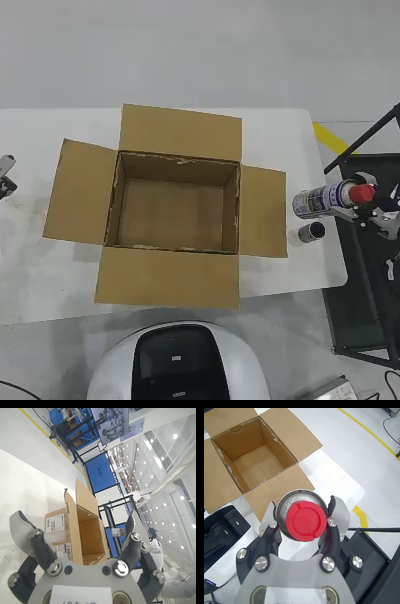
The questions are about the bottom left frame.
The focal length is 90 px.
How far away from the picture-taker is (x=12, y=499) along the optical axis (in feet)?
0.849

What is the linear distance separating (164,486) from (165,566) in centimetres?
539.2

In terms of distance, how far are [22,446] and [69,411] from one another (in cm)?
236.4

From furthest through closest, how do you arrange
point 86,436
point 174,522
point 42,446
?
point 174,522, point 86,436, point 42,446

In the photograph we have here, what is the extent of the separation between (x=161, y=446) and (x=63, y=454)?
15.482ft

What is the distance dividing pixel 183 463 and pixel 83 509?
213.32 inches

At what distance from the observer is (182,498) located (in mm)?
4857

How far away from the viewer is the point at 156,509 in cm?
684.6

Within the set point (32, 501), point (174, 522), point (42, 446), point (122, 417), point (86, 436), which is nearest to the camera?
point (32, 501)

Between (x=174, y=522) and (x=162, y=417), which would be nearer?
(x=162, y=417)

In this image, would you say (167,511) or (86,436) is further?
(167,511)

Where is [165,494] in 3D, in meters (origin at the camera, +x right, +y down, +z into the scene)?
(4.206, -0.730, 5.901)

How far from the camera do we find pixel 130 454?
17.662 ft

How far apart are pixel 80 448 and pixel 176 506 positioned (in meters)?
6.016

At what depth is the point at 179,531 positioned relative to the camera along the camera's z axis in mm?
5527

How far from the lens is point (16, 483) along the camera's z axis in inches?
11.14

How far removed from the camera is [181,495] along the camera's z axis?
4.888m

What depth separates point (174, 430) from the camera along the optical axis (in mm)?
3618

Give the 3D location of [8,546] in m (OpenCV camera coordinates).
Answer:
(-0.251, 0.115, 0.208)

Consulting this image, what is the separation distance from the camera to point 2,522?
0.212 m

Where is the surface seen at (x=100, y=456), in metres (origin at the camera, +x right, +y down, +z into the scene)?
(0.098, -2.061, 3.712)

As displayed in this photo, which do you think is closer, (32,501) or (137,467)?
(32,501)

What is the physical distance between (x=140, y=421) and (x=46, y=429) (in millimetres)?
2981
